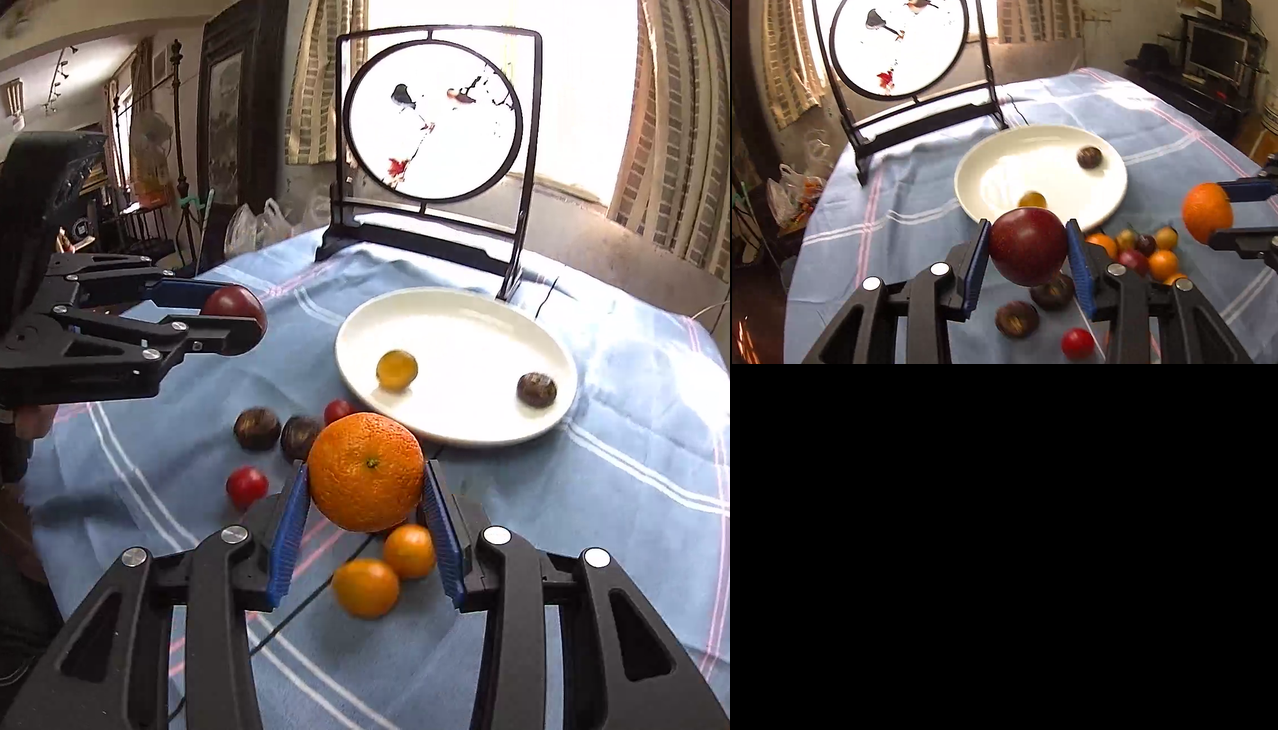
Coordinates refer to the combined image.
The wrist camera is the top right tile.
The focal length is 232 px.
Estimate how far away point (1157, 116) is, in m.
0.489
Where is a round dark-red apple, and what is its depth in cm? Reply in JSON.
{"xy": [1028, 245], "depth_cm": 10.0}
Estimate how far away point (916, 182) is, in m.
0.394
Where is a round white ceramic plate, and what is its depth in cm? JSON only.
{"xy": [993, 158], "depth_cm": 40.4}
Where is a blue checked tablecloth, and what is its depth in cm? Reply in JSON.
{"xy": [910, 184], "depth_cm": 38.6}
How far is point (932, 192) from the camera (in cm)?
37.2
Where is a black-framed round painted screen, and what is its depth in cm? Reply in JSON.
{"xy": [899, 30], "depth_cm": 34.7}
